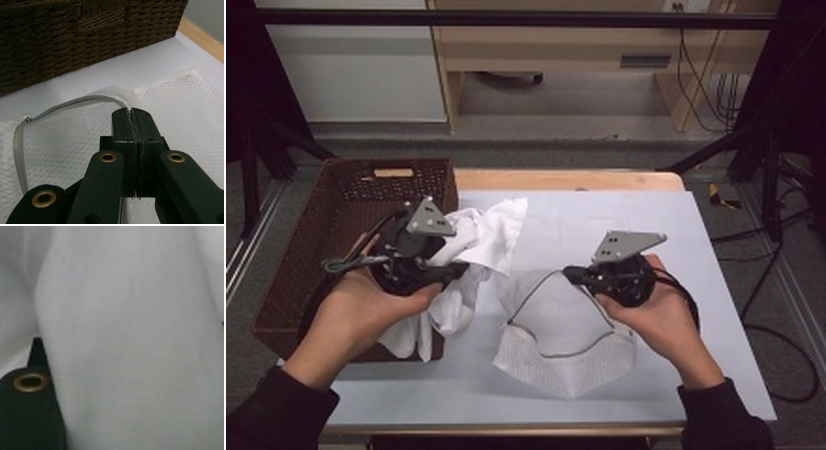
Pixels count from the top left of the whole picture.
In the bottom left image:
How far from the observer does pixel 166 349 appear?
2.88 inches

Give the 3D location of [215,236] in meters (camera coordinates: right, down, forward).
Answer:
(0.024, -0.023, 0.096)

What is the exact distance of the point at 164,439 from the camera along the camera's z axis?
6.9cm

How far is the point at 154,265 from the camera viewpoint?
0.077 metres

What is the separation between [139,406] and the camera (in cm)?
7.1

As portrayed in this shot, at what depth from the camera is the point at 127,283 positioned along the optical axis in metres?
0.077

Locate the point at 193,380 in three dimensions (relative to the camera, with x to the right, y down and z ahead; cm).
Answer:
(1.3, 0.7, 7.2)

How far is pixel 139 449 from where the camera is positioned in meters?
0.069

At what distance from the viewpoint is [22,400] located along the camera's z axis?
0.076 meters

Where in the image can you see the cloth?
(113,283)

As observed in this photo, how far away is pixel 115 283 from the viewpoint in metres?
0.077
